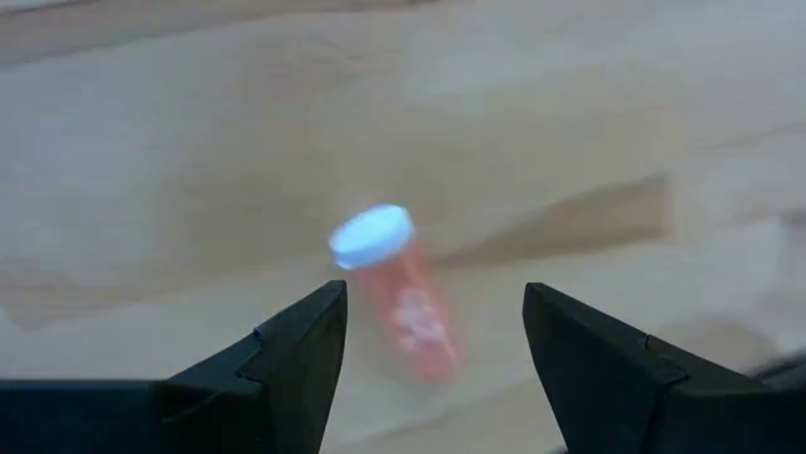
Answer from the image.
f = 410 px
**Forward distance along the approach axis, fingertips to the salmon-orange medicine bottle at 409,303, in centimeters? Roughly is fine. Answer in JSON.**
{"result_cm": 5}

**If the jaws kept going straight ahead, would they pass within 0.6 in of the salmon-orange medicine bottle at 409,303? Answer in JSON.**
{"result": false}

